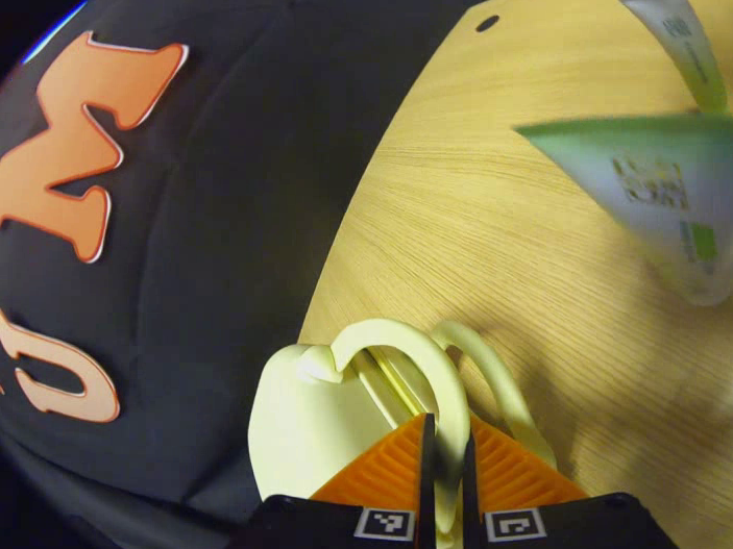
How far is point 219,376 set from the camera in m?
0.679

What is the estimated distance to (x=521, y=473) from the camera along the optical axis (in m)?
0.082

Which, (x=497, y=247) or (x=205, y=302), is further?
(x=205, y=302)

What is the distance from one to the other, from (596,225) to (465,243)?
0.140 m

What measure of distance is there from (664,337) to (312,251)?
0.603 metres

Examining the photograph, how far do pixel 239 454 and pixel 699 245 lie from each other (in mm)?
1009

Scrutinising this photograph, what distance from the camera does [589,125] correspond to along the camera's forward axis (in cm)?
5.5

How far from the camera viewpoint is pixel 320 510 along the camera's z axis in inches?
2.63

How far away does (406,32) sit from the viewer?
49.3 cm

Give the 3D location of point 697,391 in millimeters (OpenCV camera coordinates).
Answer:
(173, 75, 102)

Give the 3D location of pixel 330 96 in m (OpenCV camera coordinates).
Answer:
(-0.082, -0.349, 0.508)

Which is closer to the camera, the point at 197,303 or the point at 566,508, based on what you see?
the point at 566,508

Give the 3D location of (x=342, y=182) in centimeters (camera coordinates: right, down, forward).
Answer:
(-5.2, -19.7, 61.8)

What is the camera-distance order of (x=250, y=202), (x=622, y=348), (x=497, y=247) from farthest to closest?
(x=250, y=202) → (x=497, y=247) → (x=622, y=348)

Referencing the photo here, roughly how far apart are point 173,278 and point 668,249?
652 mm

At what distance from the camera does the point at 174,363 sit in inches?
24.11

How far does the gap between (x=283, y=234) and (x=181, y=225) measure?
195mm

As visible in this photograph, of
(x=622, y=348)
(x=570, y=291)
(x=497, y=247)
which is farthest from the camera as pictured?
(x=497, y=247)

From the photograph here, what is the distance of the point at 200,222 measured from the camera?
0.526 m

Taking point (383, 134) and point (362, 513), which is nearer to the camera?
point (362, 513)

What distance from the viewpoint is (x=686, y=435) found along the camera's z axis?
9.8 centimetres

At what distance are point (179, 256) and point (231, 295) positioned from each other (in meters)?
0.138

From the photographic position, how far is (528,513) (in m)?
0.057
